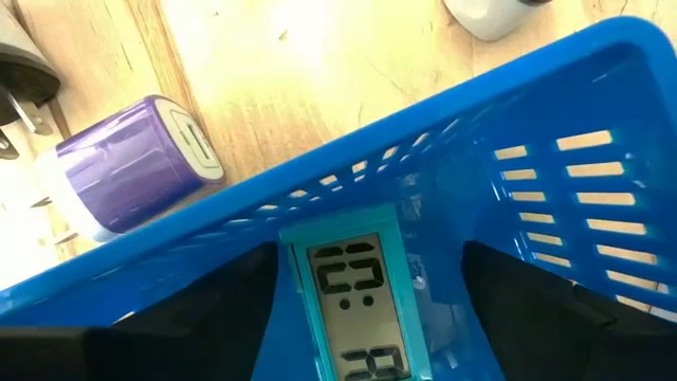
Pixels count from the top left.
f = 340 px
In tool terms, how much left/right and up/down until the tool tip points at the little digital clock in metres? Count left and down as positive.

[0.006, 0.008]

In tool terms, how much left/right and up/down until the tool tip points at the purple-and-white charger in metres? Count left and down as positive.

[0.061, -0.034]

